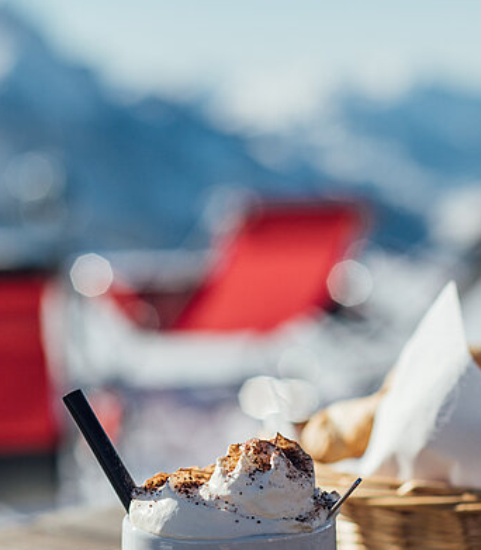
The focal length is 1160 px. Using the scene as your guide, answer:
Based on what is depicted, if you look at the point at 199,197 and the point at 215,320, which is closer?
the point at 215,320

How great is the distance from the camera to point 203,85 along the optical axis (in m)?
33.2

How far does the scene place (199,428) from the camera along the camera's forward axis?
13.9 ft

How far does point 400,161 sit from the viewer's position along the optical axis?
3140 centimetres

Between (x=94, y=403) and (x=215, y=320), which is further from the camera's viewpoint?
(x=215, y=320)

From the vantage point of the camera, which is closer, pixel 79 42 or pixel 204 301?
pixel 204 301

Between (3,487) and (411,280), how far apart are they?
6.50m

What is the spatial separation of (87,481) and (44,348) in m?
1.34

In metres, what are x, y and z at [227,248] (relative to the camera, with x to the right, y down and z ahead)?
(-0.05, -0.10, 4.20)

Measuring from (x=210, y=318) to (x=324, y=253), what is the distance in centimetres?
45

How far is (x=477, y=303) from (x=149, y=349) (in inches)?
68.3

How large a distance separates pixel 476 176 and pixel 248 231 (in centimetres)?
2841

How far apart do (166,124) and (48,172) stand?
20247 mm

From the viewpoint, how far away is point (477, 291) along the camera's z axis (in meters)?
3.48

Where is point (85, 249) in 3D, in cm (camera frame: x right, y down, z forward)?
(-150, -24, 1119)

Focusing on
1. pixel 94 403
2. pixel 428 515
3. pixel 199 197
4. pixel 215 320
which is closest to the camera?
pixel 428 515

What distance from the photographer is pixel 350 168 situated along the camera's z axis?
3002 cm

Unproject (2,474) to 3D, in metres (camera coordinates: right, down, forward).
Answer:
(-0.44, 0.37, 2.13)

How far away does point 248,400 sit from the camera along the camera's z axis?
262 centimetres

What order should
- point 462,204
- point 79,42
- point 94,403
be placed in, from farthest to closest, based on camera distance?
point 79,42 → point 462,204 → point 94,403

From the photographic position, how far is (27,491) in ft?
7.08

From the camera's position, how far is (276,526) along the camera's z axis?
1.58 ft

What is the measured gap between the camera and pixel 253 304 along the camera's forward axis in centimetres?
387
